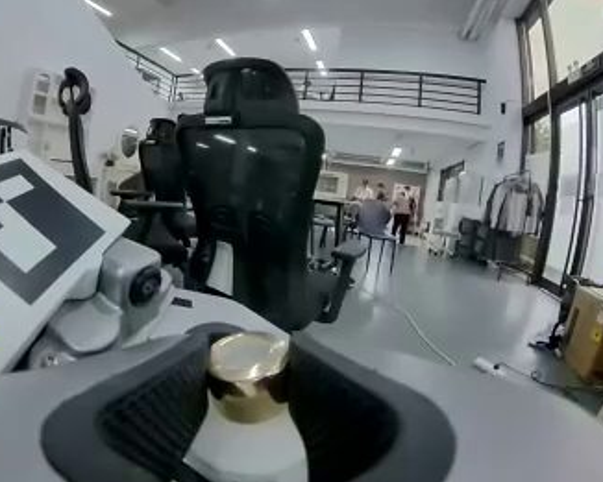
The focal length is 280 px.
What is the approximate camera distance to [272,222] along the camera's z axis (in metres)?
0.778

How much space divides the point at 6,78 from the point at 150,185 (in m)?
2.718

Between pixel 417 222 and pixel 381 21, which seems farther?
pixel 417 222

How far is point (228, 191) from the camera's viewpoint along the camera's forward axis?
779mm

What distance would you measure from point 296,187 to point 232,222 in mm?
242

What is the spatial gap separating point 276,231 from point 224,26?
7.149 metres

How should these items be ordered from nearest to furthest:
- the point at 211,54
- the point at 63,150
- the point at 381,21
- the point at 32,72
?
the point at 32,72
the point at 63,150
the point at 381,21
the point at 211,54

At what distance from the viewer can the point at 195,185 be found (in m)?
0.829

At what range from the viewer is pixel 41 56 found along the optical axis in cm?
208.5

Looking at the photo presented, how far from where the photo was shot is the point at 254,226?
0.806 meters

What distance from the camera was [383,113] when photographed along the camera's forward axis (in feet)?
18.063

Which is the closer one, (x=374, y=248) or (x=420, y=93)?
(x=374, y=248)

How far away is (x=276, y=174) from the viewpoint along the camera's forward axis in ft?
2.295

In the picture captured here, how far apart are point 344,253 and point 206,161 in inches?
21.51

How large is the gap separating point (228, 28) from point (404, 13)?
13.454 feet

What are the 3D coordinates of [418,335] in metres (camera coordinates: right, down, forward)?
(0.810, 0.650, 1.900)

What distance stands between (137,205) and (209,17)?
7075mm

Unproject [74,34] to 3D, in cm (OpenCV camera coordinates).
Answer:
(-302.9, -281.7, 239.9)

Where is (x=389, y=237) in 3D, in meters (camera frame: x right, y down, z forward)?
(1.024, -0.032, 3.289)

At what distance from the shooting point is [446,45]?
5.078 meters

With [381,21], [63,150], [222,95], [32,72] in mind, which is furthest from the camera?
[381,21]

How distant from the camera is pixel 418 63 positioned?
17.406ft

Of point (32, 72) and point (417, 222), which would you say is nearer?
point (32, 72)
